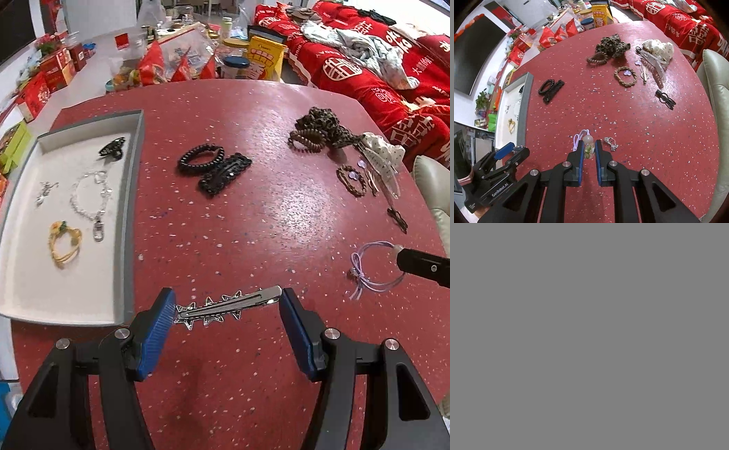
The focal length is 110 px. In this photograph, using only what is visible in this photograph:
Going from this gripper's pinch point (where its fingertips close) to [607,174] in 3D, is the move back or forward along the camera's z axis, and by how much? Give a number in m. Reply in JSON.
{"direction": "back", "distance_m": 0.063}

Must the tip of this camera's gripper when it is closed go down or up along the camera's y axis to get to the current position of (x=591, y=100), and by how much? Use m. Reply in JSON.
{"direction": "up", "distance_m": 0.076}

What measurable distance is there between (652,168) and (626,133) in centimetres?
9.2

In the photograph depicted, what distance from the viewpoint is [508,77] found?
4.386 ft

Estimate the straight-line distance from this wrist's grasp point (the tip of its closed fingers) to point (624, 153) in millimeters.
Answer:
99

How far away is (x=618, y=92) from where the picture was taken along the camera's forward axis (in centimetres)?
22.7

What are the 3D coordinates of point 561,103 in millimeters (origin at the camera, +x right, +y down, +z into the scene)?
(-73, -36, 273)

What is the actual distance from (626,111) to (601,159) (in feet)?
0.509

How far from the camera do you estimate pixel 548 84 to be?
1.020 feet

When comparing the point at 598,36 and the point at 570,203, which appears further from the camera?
the point at 598,36

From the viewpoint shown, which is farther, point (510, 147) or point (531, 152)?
point (531, 152)

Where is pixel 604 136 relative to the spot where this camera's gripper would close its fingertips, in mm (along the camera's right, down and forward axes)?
(32, 3, 84)

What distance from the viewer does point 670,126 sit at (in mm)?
170

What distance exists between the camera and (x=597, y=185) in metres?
0.189

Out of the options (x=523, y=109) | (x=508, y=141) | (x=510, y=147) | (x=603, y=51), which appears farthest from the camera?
(x=508, y=141)

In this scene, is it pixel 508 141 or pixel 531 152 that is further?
pixel 508 141

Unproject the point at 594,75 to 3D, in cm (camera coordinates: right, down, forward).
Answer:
(1.5, -10.9, 26.1)

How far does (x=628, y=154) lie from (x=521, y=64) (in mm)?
2387

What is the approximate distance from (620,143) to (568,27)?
0.644 m

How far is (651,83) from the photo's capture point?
0.205m

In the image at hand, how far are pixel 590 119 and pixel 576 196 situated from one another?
0.189 meters

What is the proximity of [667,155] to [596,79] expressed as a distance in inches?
9.50

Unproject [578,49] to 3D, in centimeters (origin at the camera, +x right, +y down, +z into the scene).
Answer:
(-3.8, -23.9, 31.6)

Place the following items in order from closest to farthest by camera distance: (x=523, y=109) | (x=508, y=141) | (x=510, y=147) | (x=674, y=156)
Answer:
(x=674, y=156) < (x=510, y=147) < (x=523, y=109) < (x=508, y=141)

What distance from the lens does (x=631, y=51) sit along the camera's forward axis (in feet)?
0.802

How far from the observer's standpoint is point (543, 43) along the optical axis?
20.19 inches

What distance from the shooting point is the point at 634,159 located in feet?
0.592
